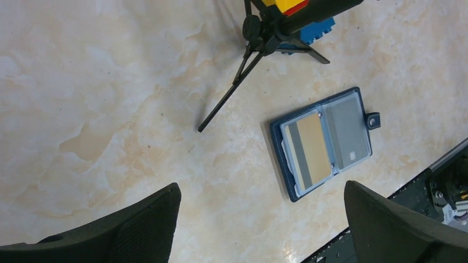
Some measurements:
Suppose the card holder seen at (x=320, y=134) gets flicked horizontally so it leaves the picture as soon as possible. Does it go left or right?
right
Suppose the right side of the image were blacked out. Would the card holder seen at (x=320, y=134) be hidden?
yes
